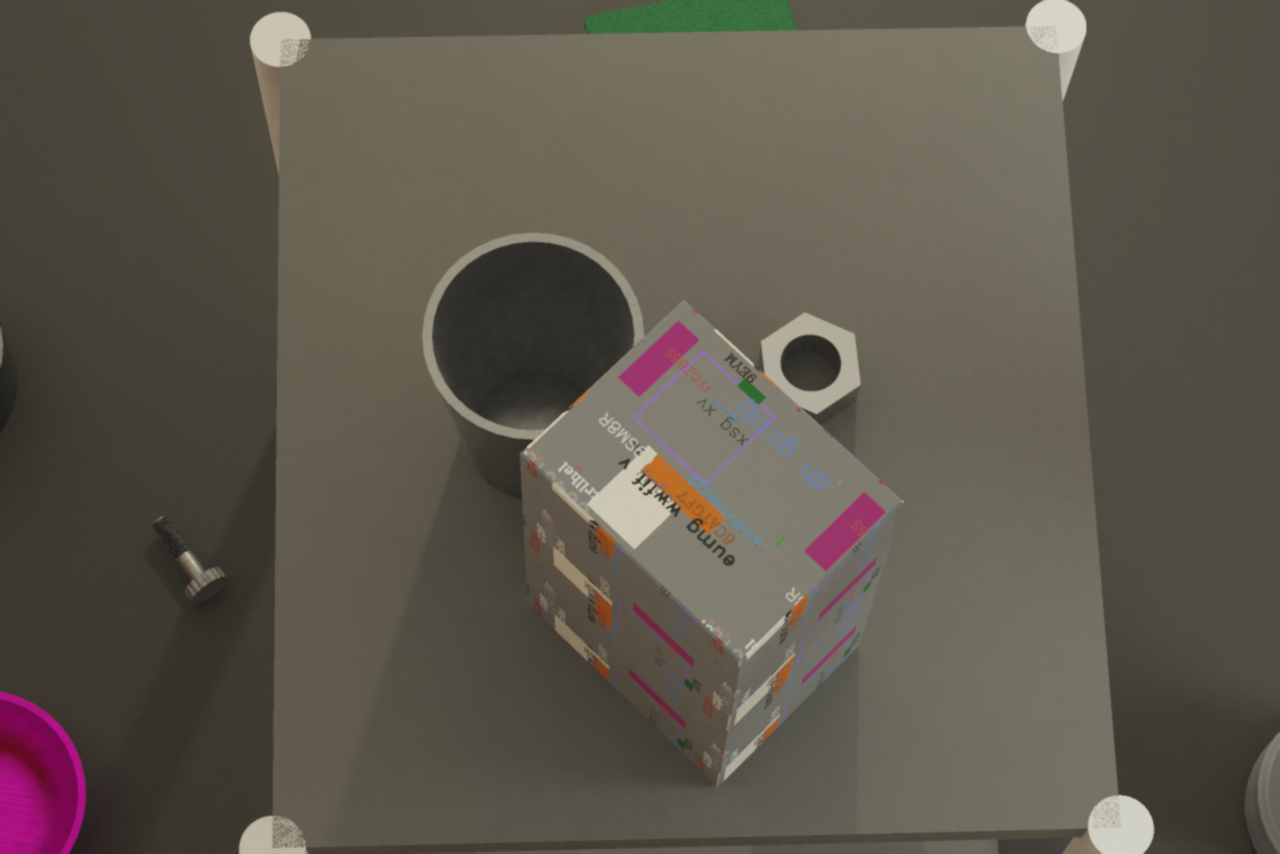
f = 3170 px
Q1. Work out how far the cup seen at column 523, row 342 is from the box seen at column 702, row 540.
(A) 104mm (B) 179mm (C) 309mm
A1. B

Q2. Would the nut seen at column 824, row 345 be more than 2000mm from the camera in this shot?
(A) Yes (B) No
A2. B

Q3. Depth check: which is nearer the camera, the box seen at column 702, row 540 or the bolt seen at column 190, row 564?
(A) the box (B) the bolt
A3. A

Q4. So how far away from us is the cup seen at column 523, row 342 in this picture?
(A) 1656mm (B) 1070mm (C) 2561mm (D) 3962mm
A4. B

